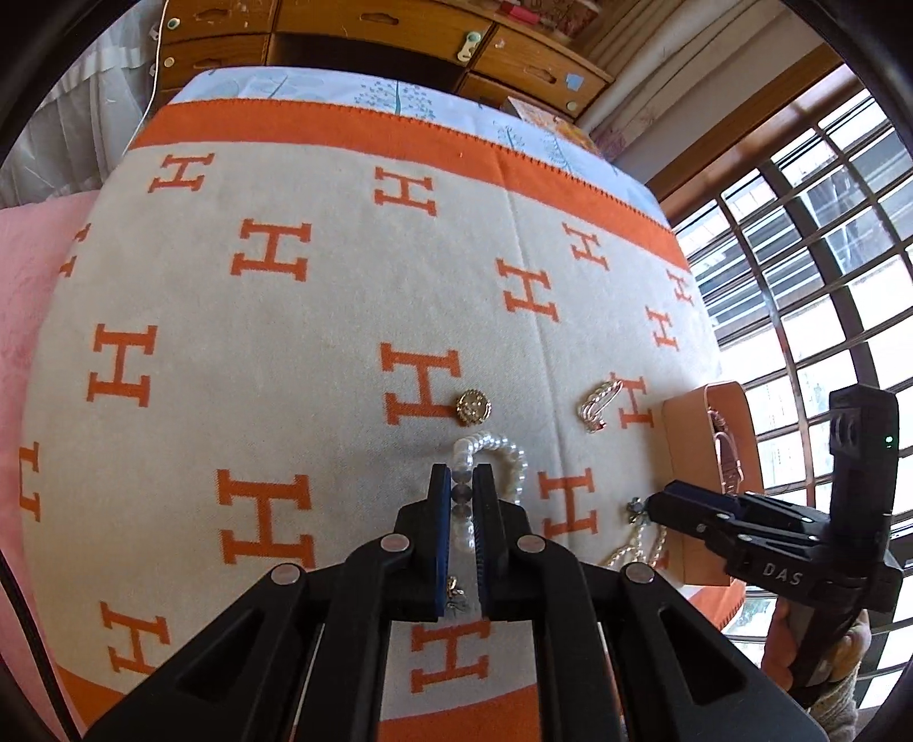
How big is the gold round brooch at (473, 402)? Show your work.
True size ~ 2.0 cm
Edge pixels: (473, 388), (473, 425)
Size in pixels = 425 - 388 = 37 px
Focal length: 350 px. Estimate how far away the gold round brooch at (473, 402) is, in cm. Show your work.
Distance = focal length * true size / size in pixels = 350 * 2.0 / 37 = 18.9 cm
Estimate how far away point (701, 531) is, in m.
0.143
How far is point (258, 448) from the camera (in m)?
0.145
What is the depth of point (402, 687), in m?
0.132
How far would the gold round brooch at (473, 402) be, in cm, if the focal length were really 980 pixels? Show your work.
Distance = focal length * true size / size in pixels = 980 * 2.0 / 37 = 53.0 cm
